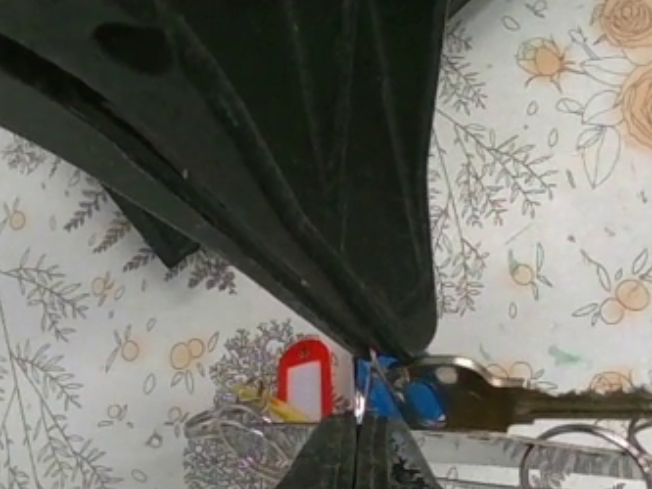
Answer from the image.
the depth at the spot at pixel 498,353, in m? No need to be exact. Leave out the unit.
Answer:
0.32
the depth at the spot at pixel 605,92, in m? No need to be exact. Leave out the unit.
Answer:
0.34
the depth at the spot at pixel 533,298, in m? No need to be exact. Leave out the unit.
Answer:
0.32
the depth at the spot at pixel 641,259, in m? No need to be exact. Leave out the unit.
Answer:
0.31
